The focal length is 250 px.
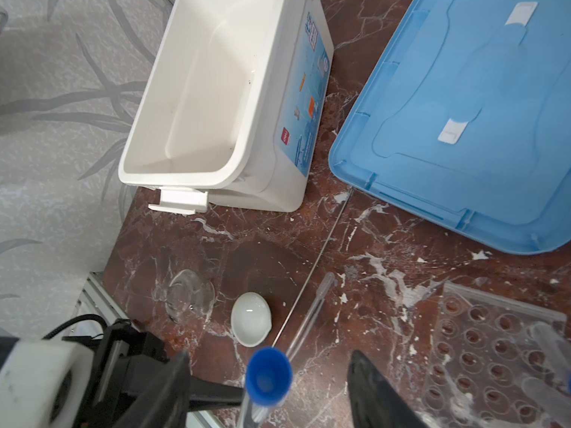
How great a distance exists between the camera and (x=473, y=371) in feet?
0.802

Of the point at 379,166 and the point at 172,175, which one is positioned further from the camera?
the point at 379,166

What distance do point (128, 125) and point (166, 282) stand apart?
431mm

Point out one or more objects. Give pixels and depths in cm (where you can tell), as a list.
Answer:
- glass flask [189, 297]
- white dish [251, 319]: 35.5 cm
- thin rod [312, 270]: 34.1 cm
- dropper [316, 305]: 32.7 cm

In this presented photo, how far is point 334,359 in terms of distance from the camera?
303 millimetres

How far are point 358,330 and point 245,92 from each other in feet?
1.471

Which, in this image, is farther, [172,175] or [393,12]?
[393,12]

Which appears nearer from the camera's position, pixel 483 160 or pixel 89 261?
pixel 483 160

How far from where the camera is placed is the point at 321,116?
15.74 inches

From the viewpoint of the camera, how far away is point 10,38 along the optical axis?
0.455m

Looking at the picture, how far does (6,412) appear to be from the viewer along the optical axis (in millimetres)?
74

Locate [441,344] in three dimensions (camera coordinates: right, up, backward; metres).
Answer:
(0.152, -0.120, -0.261)

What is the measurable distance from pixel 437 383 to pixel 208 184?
0.922ft

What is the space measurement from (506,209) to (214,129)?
1.377ft

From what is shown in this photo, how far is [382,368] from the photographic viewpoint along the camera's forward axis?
0.278m

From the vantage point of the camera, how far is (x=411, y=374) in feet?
0.870

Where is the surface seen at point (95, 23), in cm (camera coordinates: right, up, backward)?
(-43.9, 41.1, -55.4)

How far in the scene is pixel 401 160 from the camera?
32.4 centimetres
